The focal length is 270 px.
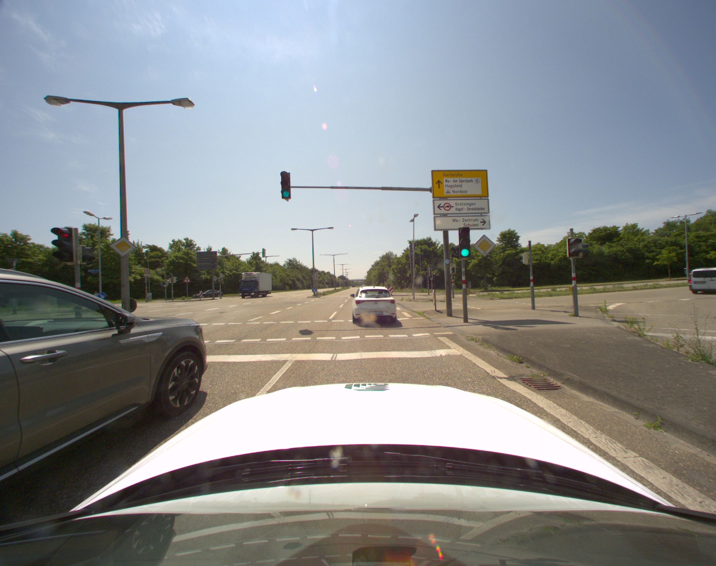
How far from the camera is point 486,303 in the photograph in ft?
60.7

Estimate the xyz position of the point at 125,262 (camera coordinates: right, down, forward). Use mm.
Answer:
(-37228, -2907, 42047)

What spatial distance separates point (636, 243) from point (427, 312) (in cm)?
6308

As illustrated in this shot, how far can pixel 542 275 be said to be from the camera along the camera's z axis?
169ft

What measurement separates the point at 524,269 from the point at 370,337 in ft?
165

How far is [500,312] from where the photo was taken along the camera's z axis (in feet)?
40.5

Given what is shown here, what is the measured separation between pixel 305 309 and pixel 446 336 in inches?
430

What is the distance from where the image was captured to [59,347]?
1.97 metres

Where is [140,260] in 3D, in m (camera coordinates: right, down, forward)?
(-40.67, -3.85, 49.00)

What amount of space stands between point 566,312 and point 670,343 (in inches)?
289

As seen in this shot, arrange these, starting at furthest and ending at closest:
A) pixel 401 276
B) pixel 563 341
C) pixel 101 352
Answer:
pixel 401 276 → pixel 563 341 → pixel 101 352

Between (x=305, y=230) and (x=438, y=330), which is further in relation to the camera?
(x=305, y=230)

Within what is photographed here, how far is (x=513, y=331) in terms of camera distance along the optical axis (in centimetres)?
748

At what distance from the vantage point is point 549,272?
50.8 metres

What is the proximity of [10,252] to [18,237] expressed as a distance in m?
2.27

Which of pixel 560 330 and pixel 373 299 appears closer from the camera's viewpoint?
pixel 560 330

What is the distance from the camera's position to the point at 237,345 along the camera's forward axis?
22.8 feet

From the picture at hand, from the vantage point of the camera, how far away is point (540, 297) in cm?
2235

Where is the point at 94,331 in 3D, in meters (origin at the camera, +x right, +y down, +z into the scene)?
(-2.33, 0.43, 2.33)

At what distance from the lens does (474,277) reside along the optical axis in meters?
51.0

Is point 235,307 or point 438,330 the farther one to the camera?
point 235,307

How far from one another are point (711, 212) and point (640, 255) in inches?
1312

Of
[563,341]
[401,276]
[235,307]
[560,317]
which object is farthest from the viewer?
[401,276]
